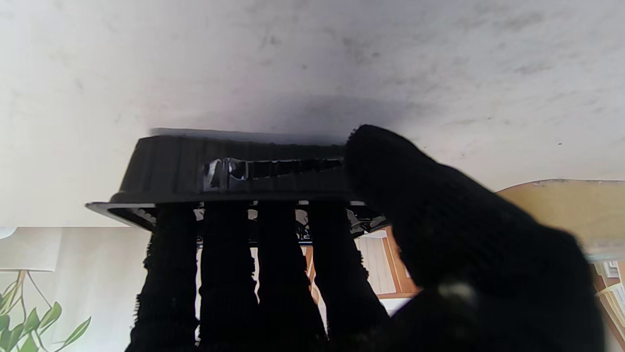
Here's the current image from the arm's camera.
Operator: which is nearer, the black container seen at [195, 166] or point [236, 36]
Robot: Point [236, 36].
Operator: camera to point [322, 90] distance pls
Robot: About 102 millimeters.
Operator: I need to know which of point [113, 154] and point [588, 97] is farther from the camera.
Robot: Point [113, 154].
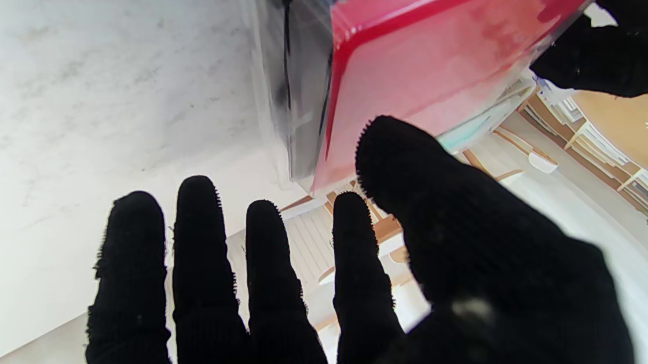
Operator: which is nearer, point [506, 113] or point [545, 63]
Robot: Point [545, 63].
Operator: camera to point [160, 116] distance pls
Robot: About 149 millimeters.
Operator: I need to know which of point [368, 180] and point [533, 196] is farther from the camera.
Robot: Point [533, 196].
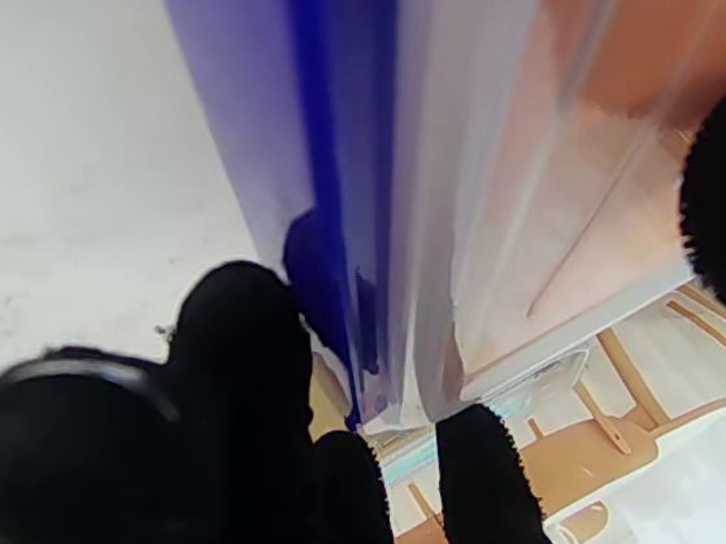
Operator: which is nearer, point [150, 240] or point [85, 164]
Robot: Point [85, 164].
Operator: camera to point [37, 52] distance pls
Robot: About 126 millimeters.
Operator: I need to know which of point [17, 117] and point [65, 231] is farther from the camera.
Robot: Point [65, 231].
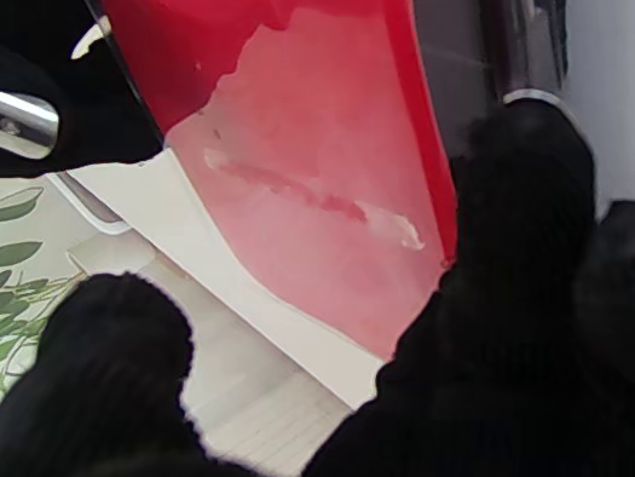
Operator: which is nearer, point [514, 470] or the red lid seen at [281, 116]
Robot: Point [514, 470].
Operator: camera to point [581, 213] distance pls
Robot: About 84 millimeters.
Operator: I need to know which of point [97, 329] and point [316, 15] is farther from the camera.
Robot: Point [316, 15].
